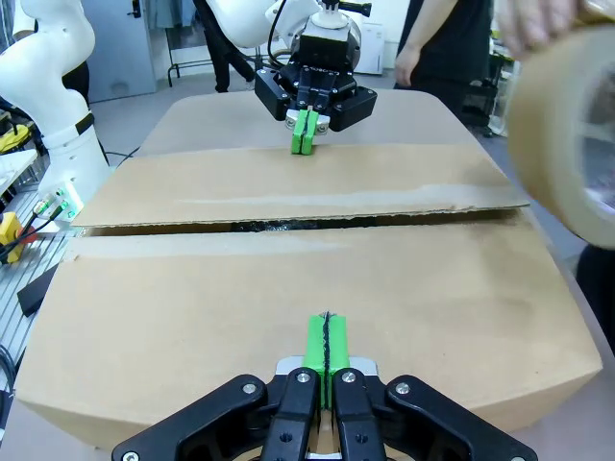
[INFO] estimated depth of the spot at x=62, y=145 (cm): 53
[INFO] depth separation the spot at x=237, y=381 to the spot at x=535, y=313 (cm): 7
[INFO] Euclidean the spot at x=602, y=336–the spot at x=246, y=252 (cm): 36
